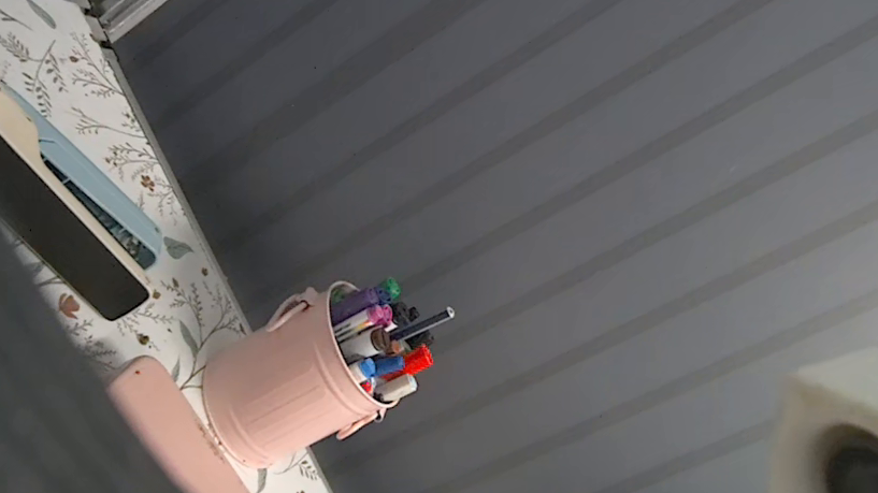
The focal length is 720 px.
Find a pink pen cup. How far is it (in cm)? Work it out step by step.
Pixel: (287, 399)
Opposite edges: (254, 332), (311, 443)
Apparent span = √((311 − 254)² + (443 − 332)²) = 125 px
True span ≈ 8.3 cm
Distance = focal length × true span / apparent span = 720 × 8.3 / 125 = 47.8 cm
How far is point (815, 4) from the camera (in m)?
0.527
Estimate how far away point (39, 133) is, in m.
0.434
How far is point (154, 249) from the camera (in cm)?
49.5
